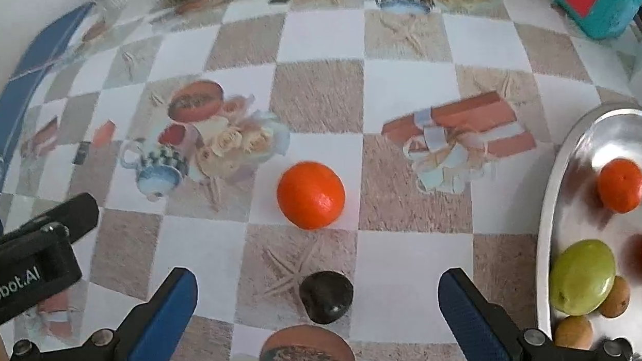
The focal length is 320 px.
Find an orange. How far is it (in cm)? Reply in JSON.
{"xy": [309, 191], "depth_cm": 15.4}
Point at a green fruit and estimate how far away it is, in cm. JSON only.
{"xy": [573, 268], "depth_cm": 11.5}
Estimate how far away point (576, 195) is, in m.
0.151
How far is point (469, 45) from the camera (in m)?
0.207
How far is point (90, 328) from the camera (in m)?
0.177
